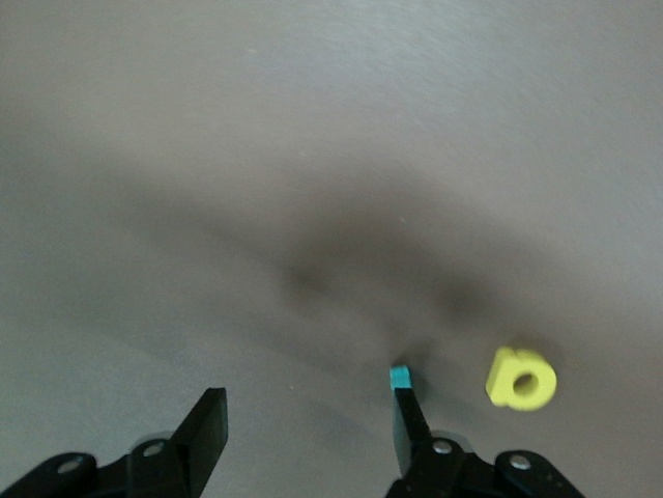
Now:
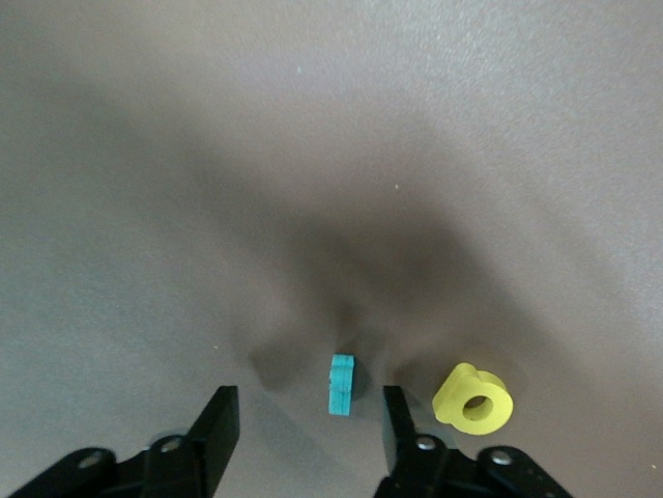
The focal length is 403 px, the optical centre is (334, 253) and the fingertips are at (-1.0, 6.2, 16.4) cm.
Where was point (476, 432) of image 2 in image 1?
[530, 407]
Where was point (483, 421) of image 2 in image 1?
[533, 397]
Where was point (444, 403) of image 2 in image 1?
[495, 386]
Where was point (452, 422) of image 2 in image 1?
[506, 403]
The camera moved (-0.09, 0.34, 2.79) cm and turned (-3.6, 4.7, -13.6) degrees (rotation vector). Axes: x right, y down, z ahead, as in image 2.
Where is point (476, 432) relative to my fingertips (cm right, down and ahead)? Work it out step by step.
Same point in image 1: (530, 407)
Lens distortion: small
With the camera's turn undone = (530, 407) rotated by (3.6, -4.7, 13.6) degrees = (451, 410)
Disparity in x = 451 − 476 = -25 px
Pixels from centre = 451 − 334 = 117 px
Depth = (focal length × move right − pixels from centre × move ahead) / disparity = (403 × (-0.09) − 117 × 2.79) / (-25) = (-36.27 − 326.43) / (-25) = -362.7 / (-25) = 14.5 cm
Right of the camera = (x − centre x) × depth / focal length = (476 − 334) × 14.5 / 403 = 5.1 cm
Down from the camera = (y − centre y) × depth / focal length = (432 − 253) × 14.5 / 403 = 6.4 cm
From the fingertips = (right, down, depth) − fingertips = (5.1, 6.4, 14.5) − (-1.0, 6.2, 16.4) = (6.1, 0.2, -1.9) cm
Between the fingers? no
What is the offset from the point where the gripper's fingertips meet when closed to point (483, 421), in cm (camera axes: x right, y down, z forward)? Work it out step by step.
Same point in image 1: (533, 397)
Lens distortion: small
With the camera's turn undone = (533, 397) rotated by (3.6, -4.7, 13.6) degrees = (456, 401)
Disparity in x = 456 − 483 = -27 px
Pixels from centre = 456 − 334 = 122 px
Depth = (focal length × move right − pixels from centre × move ahead) / disparity = (403 × (-0.09) − 122 × 2.79) / (-27) = (-36.27 − 340.38) / (-27) = -376.65 / (-27) = 13.9 cm
Right of the camera = (x − centre x) × depth / focal length = (483 − 334) × 13.9 / 403 = 5.1 cm
Down from the camera = (y − centre y) × depth / focal length = (421 − 253) × 13.9 / 403 = 5.8 cm
From the fingertips = (right, down, depth) − fingertips = (5.1, 5.8, 13.9) − (-1.0, 6.2, 16.4) = (6.1, -0.4, -2.5) cm
Between the fingers? no
